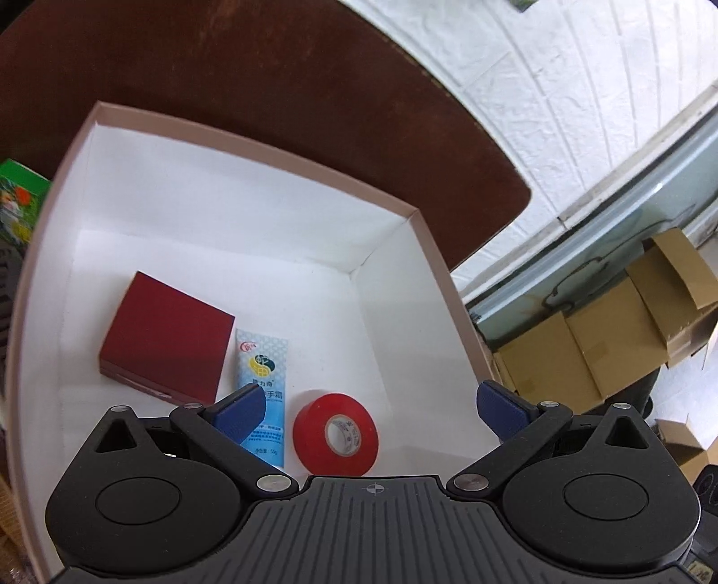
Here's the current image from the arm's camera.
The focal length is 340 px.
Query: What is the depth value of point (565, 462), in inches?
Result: 2.4 in.
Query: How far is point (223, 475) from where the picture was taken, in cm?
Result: 6.0 cm.
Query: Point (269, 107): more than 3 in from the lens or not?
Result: Yes.
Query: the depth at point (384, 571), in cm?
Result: 3.9 cm.
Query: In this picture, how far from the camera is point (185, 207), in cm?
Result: 22.3 cm.
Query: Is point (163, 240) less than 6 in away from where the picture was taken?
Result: No.
